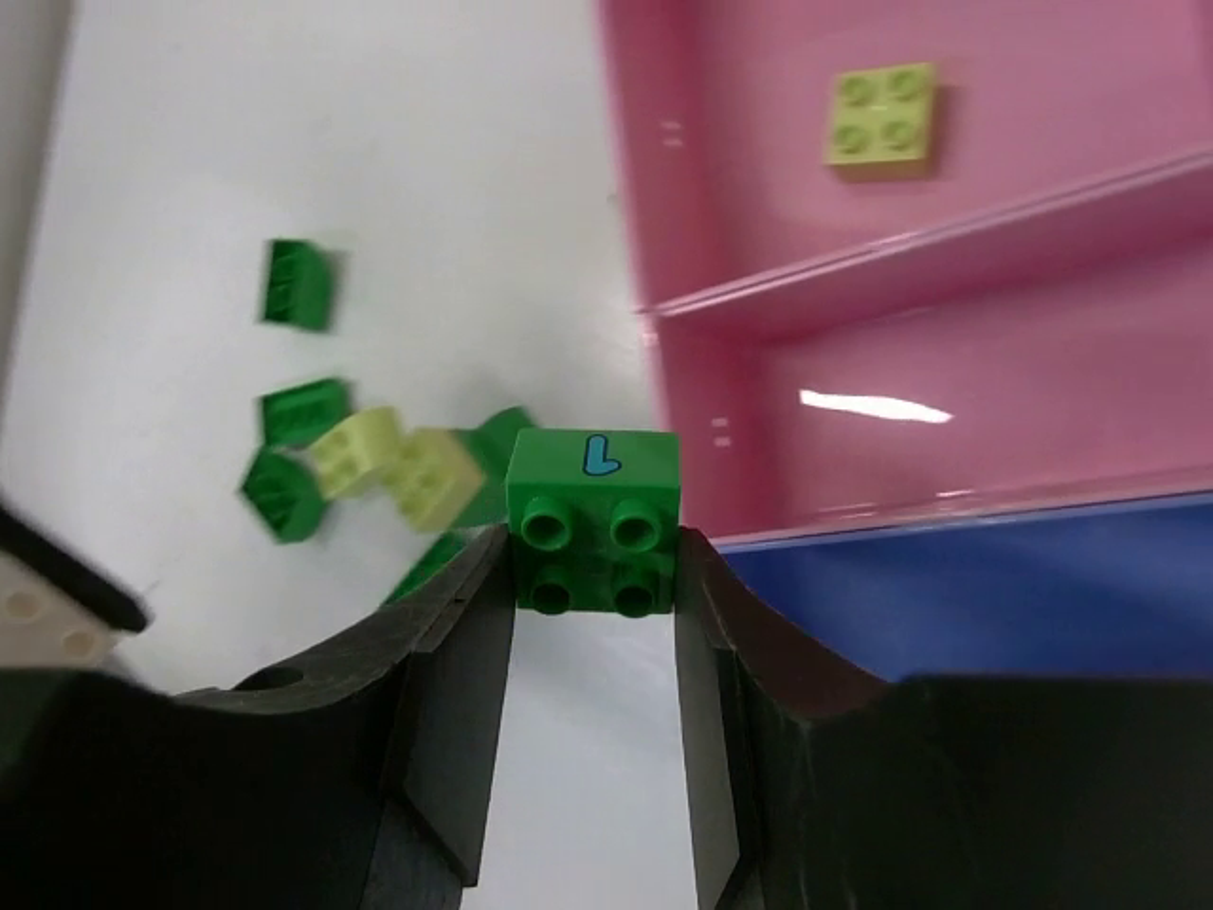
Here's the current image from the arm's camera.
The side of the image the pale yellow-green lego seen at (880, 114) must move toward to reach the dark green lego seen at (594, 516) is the left.
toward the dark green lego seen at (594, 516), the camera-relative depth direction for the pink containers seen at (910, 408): closer
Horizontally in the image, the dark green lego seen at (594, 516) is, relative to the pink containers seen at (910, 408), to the left.
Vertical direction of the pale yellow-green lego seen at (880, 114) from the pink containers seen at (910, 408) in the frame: up
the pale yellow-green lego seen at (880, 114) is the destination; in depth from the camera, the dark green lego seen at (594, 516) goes farther
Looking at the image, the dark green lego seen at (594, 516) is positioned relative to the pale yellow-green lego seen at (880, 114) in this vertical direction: down.
